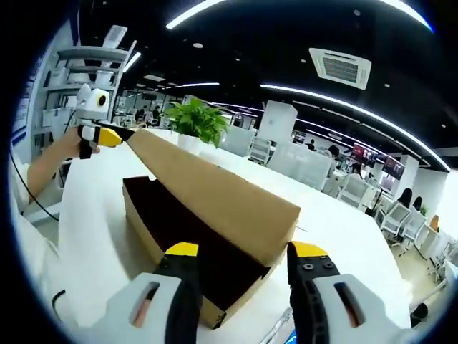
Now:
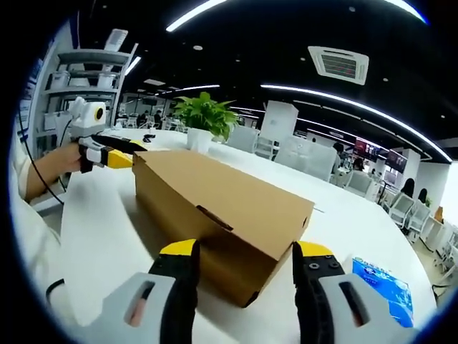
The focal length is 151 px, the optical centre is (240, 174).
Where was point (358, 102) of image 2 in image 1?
[358, 106]
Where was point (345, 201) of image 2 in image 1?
[333, 215]
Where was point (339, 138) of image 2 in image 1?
[338, 140]
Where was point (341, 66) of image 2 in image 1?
[342, 69]
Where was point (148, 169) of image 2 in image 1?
moved
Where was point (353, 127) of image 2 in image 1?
[353, 131]
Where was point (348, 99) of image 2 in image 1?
[348, 102]
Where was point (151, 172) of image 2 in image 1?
moved
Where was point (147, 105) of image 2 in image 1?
[146, 100]
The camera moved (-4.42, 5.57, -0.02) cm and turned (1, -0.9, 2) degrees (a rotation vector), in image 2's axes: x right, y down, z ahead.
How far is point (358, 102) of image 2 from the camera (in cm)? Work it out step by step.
Match in image 1: (358, 106)
Lens distortion: too large to triangulate
Depth by eye ≈ 251.9 cm
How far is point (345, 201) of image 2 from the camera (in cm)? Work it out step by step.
Match in image 1: (333, 215)
Lens distortion: too large to triangulate
Depth by eye ≈ 57.8 cm
